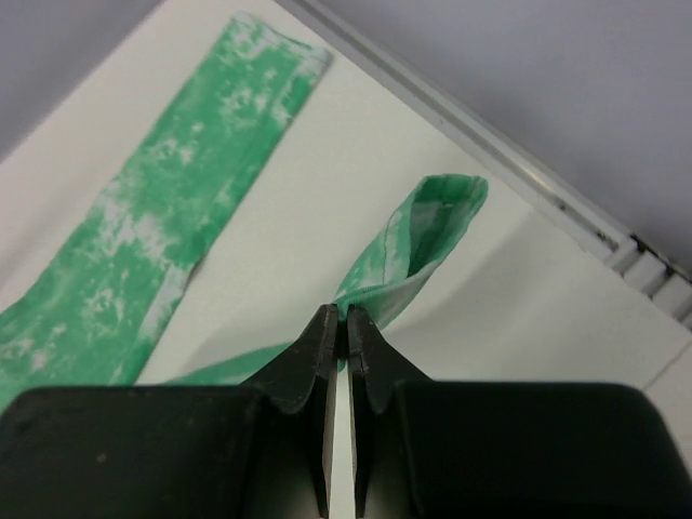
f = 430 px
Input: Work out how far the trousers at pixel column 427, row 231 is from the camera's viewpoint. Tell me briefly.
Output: 172 mm or so.
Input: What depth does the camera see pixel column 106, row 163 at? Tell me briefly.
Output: Close to 515 mm.
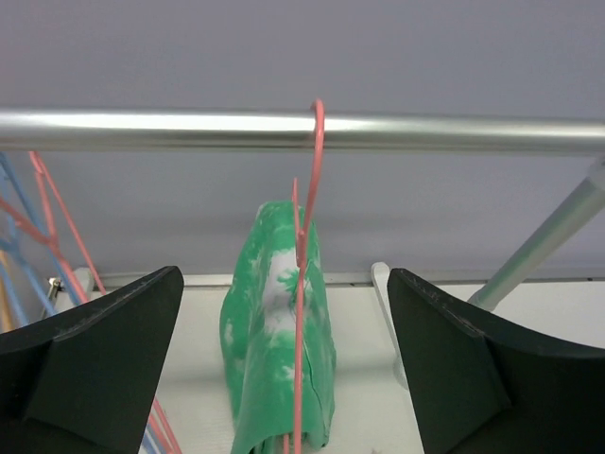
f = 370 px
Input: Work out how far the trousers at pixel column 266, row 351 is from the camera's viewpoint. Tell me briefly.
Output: 310 mm or so.
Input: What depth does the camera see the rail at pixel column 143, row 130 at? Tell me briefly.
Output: Close to 174 mm.
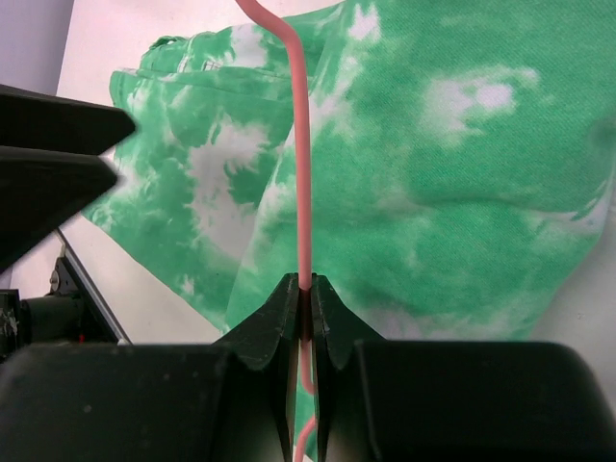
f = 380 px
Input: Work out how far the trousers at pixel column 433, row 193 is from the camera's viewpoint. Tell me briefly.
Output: 146 mm or so.
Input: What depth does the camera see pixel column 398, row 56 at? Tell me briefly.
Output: Close to 134 mm.
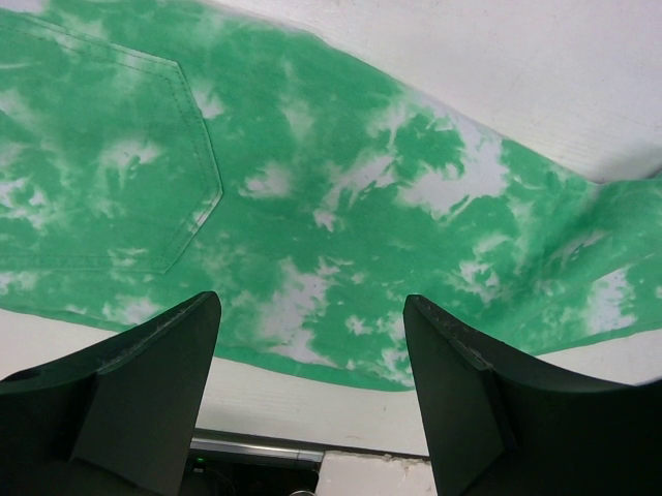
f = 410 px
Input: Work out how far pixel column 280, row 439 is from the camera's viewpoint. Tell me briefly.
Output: 333 mm or so.
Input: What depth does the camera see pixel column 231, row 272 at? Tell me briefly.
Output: Close to 286 mm.
